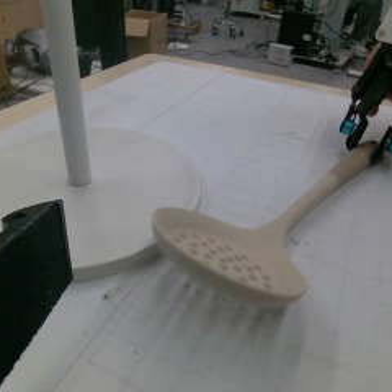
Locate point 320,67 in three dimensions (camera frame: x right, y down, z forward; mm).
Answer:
(1036, -1063, 2909)

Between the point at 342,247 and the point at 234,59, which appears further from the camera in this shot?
the point at 234,59

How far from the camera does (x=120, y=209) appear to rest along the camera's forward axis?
281 millimetres

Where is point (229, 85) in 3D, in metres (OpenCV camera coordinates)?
(0.055, -0.180, 0.576)

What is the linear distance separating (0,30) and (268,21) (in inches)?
106.80

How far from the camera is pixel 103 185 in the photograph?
1.009 feet

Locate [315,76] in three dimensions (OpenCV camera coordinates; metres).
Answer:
(0.937, -0.937, 2.740)

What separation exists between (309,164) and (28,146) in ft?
0.956

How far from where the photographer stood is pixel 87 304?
8.65 inches

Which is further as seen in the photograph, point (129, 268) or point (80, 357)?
point (129, 268)

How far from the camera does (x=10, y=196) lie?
0.286m

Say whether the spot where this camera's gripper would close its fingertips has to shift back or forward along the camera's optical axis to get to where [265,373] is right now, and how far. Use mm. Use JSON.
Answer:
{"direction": "forward", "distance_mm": 76}

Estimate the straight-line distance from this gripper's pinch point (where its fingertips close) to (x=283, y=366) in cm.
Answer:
12.4

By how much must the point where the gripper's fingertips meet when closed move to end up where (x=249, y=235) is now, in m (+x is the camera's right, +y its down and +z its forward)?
(0.027, 0.022, 0.145)

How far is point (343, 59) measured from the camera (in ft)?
9.740

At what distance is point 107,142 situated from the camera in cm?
37.0

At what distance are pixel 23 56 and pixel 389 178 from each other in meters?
2.628

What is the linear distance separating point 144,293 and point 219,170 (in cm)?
16.9

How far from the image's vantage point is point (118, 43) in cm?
133.1

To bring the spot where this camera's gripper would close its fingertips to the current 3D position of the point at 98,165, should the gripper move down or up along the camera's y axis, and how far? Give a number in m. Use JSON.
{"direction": "up", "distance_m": 0.036}

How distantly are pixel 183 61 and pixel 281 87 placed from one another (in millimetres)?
219

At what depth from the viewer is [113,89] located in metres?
0.535

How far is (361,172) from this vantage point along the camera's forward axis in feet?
1.232

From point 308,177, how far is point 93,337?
10.04 inches

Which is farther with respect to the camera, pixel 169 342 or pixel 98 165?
pixel 98 165

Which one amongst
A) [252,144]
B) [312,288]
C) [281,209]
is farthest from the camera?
[252,144]

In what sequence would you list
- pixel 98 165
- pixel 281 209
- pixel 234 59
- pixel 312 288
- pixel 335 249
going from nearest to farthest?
pixel 312 288 < pixel 335 249 < pixel 281 209 < pixel 98 165 < pixel 234 59
